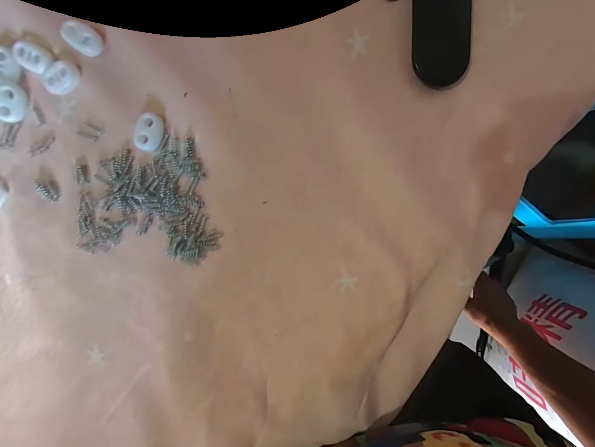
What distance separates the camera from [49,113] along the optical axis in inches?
6.58

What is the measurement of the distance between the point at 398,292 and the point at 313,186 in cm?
8.4

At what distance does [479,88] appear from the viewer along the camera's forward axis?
15.4 cm

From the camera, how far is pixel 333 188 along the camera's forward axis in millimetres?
161

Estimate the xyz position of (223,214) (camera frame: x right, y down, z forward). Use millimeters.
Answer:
(-45, -6, 164)

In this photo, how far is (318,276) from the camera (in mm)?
166

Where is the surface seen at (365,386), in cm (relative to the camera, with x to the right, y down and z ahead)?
(4.7, 11.2, 18.5)

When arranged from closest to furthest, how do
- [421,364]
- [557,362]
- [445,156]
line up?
1. [445,156]
2. [421,364]
3. [557,362]

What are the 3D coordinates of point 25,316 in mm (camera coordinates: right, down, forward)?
(-173, 59, 171)

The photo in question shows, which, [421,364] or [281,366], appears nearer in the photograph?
[281,366]

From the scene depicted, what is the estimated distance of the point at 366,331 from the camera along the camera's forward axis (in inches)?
6.58

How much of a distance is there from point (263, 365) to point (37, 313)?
5.79 inches

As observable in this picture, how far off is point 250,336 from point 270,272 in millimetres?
42

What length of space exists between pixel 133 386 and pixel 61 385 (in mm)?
45

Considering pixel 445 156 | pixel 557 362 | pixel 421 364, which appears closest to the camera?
pixel 445 156

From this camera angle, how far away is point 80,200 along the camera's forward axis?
16.6 cm

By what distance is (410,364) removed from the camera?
193 millimetres

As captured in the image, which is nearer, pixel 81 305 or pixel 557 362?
pixel 81 305

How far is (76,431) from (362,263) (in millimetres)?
215

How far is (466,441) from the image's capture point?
149mm

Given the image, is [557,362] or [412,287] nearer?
[412,287]

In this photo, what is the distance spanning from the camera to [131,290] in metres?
0.170

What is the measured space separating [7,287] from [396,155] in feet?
0.848
